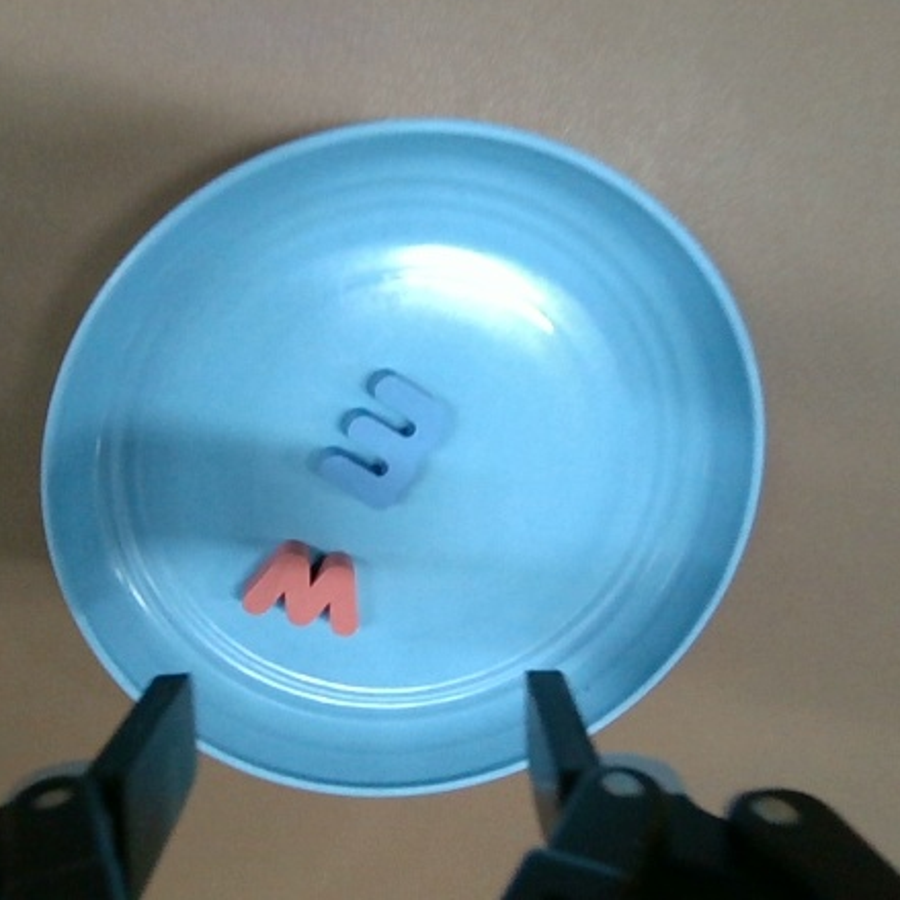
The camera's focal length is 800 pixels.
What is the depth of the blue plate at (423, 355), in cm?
21.2
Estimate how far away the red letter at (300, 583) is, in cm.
24.0
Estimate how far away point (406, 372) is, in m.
0.226
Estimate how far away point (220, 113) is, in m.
0.202
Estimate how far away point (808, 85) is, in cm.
22.0
